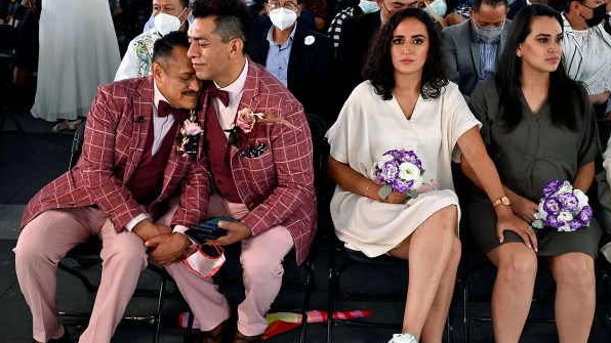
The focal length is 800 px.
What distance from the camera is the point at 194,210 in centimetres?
377

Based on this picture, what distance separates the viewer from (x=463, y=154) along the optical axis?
389 cm

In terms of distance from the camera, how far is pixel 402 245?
3653mm

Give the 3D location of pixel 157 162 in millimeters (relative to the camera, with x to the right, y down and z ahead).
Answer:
(-703, -44, 3792)

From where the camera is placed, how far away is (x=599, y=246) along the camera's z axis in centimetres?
379

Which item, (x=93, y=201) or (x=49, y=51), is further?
(x=49, y=51)

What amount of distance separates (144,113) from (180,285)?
2.69ft

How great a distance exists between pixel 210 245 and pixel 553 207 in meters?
1.54

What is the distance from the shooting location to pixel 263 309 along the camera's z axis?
12.3 feet

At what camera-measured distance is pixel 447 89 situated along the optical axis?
155 inches

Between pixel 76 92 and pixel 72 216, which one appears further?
pixel 76 92

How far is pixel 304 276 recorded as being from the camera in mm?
4576

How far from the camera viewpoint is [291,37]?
17.1 ft

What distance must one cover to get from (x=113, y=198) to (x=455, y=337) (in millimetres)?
1826

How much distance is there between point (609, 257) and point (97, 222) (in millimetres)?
2394

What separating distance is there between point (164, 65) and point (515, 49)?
1.71 metres

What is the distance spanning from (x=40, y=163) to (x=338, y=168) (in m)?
3.12

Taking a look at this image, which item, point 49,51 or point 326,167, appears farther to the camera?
point 49,51

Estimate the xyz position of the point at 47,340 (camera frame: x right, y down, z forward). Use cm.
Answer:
(-118, 77, 365)

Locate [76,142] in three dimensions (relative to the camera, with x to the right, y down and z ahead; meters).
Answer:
(-1.13, -0.14, 3.93)

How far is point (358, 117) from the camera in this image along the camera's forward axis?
12.9 ft
